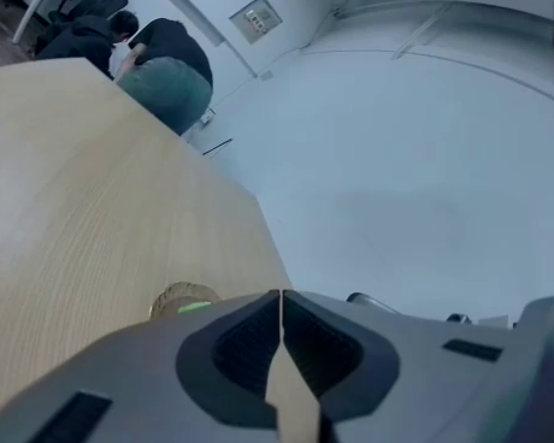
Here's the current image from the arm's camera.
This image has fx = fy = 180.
**Question:** What is the distance between the camera and the surface at <376, 287>?
A: 109 cm B: 50 cm
**Answer:** B

**Question:** From where this photo was taken, how far away is the surface at <428, 172>?
A: 108 cm B: 232 cm C: 51 cm
**Answer:** C

**Question:** If I'm looking through this camera, how far away is the surface at <270, 37>?
A: 163 cm B: 347 cm
**Answer:** A

**Question:** Distance of the surface at <355, 282> from the lens?
A: 93 cm B: 54 cm
**Answer:** B

**Question:** Estimate the real-world distance between the surface at <376, 287> and the surface at <180, 116>.
A: 150 cm B: 97 cm
**Answer:** B

**Question:** Find the distance between the surface at <330, 148> and the surface at <270, 37>.
A: 215 cm B: 135 cm C: 340 cm D: 539 cm
**Answer:** A

**Question:** What's the distance from my viewpoint to the surface at <330, 148>?
A: 118 cm B: 169 cm C: 241 cm D: 82 cm
**Answer:** D

**Question:** camera to the surface at <180, 116> distance pls
A: 32 cm B: 64 cm
**Answer:** B

